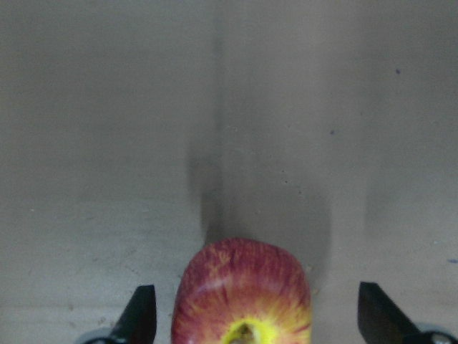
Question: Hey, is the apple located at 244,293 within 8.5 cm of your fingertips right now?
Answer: Yes.

